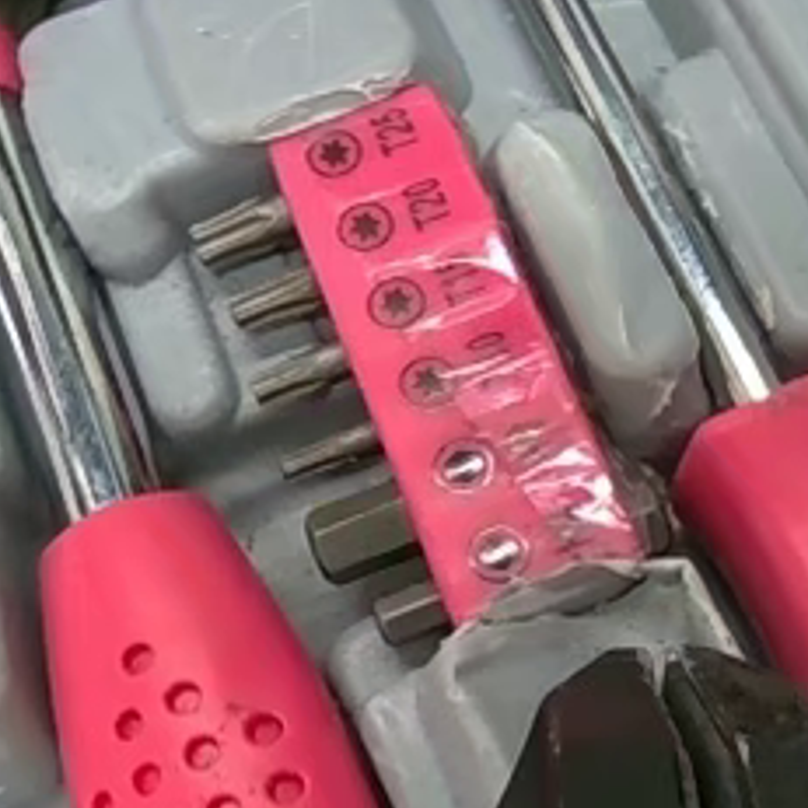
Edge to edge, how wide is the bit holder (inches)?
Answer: 0.6 in
